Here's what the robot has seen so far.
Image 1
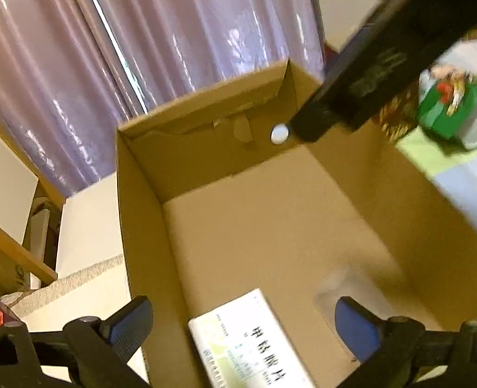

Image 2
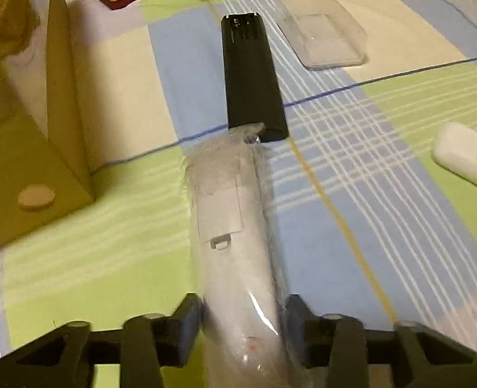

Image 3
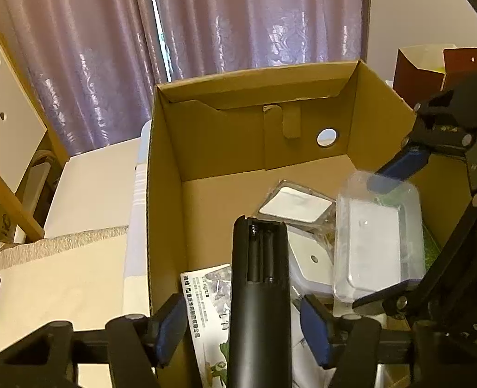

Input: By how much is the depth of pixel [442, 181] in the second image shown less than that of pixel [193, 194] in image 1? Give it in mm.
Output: 239 millimeters
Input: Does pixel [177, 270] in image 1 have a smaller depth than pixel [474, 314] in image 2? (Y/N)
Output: N
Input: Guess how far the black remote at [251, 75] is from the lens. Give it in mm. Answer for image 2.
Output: 244 millimeters
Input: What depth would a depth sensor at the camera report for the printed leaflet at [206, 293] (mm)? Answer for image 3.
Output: 231 millimeters
